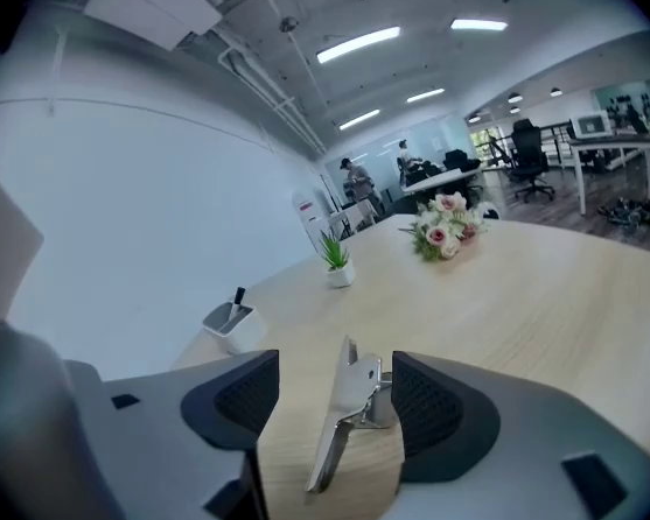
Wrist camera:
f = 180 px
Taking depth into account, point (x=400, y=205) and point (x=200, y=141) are 7.1ft apart.
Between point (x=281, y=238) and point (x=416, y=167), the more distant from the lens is point (x=416, y=167).
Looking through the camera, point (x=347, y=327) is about 0.9ft away.
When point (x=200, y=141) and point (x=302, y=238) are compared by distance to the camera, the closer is point (x=200, y=141).
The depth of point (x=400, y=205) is 6.6ft.
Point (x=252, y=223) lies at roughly 4.9ft from the camera.
